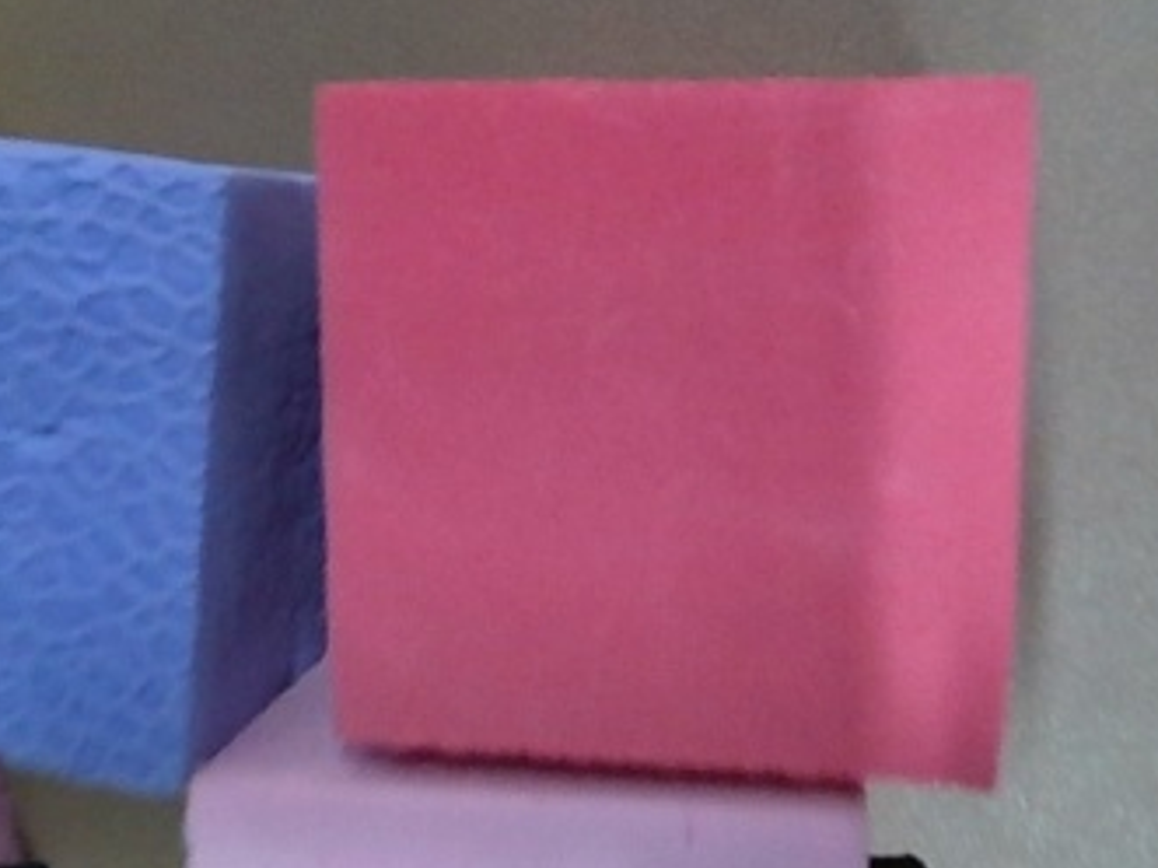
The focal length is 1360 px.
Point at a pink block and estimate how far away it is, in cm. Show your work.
Pixel: (673, 344)
Endpoints: (327, 430), (1019, 430)
Size in the image = 1019 - 327 = 692 px
Physical size ≈ 5.7 cm
Depth = focal length · physical size / size in the image = 1360 · 5.7 / 692 = 11.2 cm
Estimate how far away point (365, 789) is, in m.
0.12
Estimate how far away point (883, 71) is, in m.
0.16
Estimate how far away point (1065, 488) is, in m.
0.17
